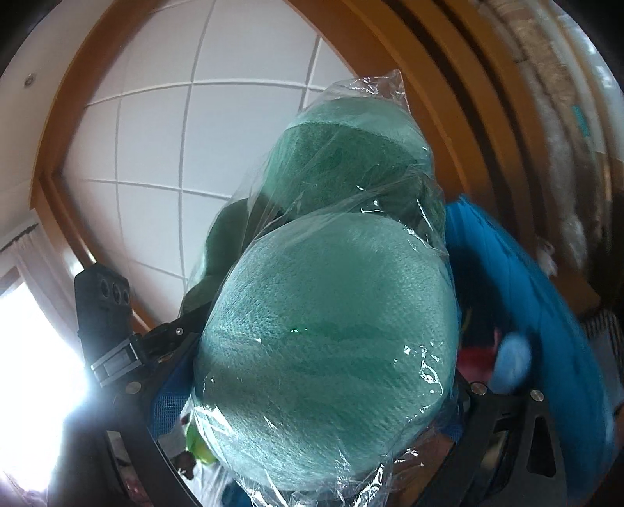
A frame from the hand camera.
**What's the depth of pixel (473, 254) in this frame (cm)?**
Along the camera's viewing axis, pixel (473, 254) is 45.2cm out.

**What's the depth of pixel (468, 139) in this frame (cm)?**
Along the camera's viewing axis, pixel (468, 139) is 46.2cm out.

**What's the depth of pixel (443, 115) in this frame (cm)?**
Along the camera's viewing axis, pixel (443, 115) is 44.9cm out.

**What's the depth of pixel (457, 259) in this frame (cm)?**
Along the camera's viewing axis, pixel (457, 259) is 50.5cm out.

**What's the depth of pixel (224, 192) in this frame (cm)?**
Along the camera's viewing axis, pixel (224, 192) is 81.2cm out.

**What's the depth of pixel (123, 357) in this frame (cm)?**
Along the camera's viewing axis, pixel (123, 357) is 11.7cm out.

